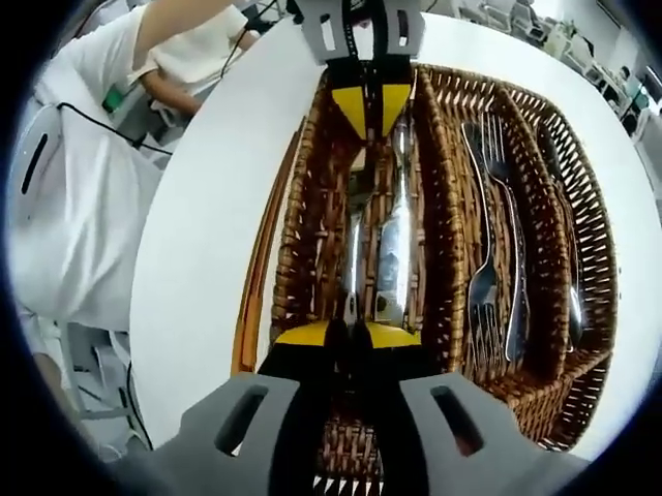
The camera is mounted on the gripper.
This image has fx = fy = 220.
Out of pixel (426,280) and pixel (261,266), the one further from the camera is pixel (261,266).
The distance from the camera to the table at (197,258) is 16 cm.
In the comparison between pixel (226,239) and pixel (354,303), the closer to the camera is pixel (354,303).
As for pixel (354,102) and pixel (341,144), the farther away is pixel (341,144).
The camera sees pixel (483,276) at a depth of 13 cm.
